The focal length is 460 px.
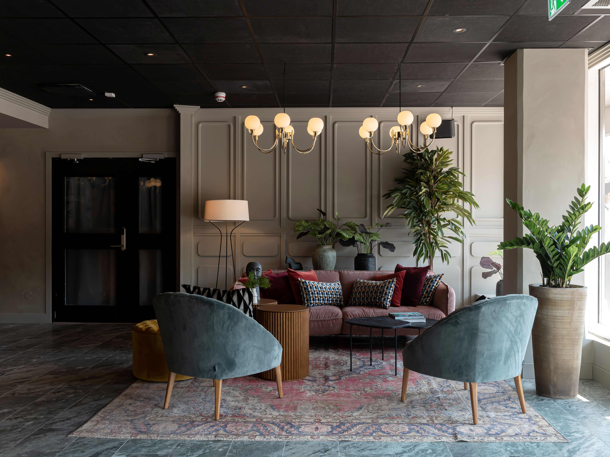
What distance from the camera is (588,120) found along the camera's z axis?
3.95 meters

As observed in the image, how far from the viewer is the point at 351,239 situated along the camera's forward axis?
579 centimetres

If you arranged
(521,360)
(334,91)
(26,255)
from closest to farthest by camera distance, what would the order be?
(521,360) → (334,91) → (26,255)

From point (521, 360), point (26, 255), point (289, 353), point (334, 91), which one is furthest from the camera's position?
point (26, 255)

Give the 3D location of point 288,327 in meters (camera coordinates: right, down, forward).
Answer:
(-0.13, 0.77, 3.61)

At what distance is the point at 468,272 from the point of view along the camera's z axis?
6062mm

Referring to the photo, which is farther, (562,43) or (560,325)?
(562,43)

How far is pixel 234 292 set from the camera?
3629mm

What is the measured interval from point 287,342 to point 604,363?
2492 mm

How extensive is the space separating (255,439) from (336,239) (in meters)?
3.60

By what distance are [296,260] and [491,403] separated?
345cm

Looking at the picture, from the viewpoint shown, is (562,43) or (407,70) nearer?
(562,43)

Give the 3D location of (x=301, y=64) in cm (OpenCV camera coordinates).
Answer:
(-3, -158, 445)

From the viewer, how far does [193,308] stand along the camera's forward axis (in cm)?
284

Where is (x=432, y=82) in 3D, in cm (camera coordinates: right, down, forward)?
(139, -159, 500)

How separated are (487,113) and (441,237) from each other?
1.81 metres

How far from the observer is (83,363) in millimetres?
4250

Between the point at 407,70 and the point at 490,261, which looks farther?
the point at 490,261

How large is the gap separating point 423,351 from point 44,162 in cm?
576

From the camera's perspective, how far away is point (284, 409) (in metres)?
3.03

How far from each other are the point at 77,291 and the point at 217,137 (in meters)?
2.87

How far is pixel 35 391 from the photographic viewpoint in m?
3.49

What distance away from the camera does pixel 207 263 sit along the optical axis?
627 centimetres
